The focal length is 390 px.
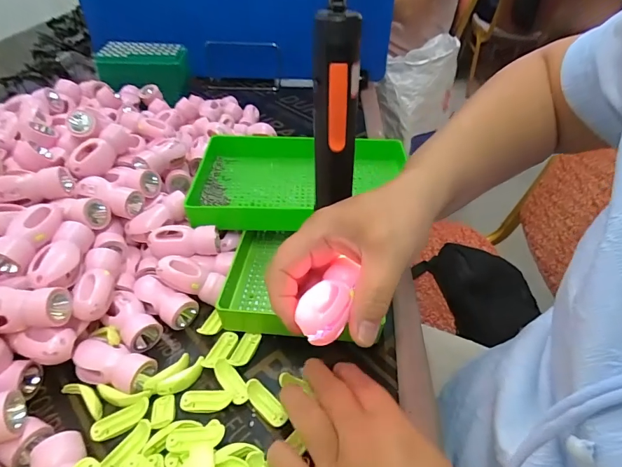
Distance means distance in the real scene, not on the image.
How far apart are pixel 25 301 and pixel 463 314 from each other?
604 millimetres

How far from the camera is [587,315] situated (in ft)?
0.57

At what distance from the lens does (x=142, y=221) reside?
40.5 cm

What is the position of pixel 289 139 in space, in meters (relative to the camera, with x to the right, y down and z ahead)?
(-0.027, -0.121, 0.506)

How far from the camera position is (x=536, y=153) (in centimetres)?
34.9

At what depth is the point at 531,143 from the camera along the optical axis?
338 millimetres

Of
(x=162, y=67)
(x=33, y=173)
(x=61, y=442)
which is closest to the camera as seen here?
(x=61, y=442)

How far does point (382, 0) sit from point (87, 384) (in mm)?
1099

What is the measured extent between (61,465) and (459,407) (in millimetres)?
310

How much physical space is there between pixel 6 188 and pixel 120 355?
0.20 m

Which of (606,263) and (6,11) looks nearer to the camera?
(606,263)

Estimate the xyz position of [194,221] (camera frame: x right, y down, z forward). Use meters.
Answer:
(-0.119, -0.012, 0.406)

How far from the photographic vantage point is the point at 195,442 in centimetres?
28.5

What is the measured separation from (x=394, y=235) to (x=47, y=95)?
1.617ft

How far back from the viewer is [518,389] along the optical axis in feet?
0.88

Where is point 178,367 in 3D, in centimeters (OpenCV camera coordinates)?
(-11.0, 11.1, 33.0)

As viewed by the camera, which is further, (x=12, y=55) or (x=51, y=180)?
(x=12, y=55)

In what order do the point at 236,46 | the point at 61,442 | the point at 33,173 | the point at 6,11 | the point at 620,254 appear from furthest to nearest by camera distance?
1. the point at 6,11
2. the point at 236,46
3. the point at 33,173
4. the point at 61,442
5. the point at 620,254

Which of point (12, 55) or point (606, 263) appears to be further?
point (12, 55)

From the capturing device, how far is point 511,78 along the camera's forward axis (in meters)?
0.35

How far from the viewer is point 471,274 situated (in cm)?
73.6

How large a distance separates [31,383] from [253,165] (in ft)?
1.05

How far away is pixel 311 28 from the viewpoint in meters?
0.77
